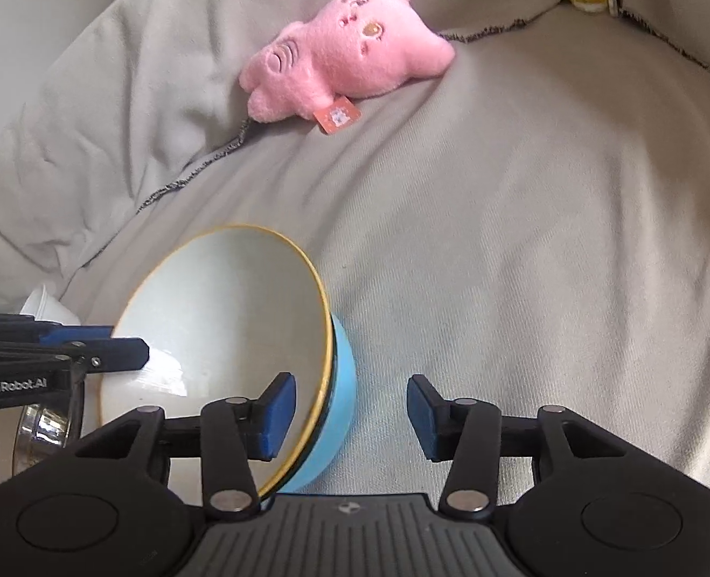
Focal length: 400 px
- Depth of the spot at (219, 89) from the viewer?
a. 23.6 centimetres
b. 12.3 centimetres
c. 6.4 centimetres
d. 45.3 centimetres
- d.
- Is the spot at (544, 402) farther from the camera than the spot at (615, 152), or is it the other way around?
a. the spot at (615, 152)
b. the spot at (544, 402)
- a.
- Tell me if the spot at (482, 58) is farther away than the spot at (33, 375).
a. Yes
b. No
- a.
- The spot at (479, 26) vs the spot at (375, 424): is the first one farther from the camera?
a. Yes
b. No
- a.
